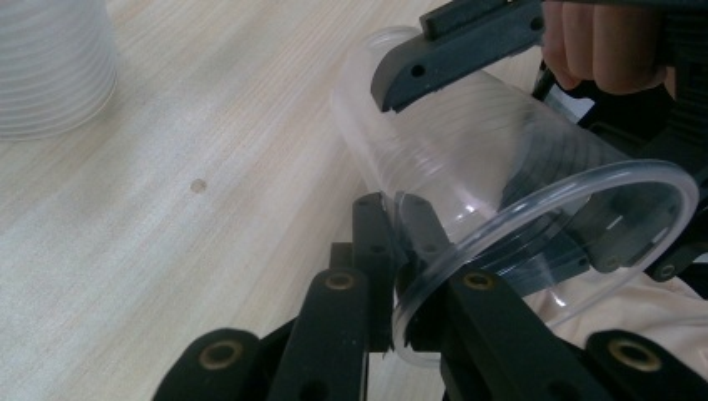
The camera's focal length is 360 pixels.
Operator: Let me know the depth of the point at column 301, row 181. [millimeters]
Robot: 179
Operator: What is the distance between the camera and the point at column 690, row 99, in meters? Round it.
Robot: 0.11
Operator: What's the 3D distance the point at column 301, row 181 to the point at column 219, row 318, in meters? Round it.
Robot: 0.07
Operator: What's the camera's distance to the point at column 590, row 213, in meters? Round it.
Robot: 0.10
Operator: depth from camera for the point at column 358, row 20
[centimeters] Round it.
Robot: 23
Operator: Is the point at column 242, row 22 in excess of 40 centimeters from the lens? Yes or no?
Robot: No
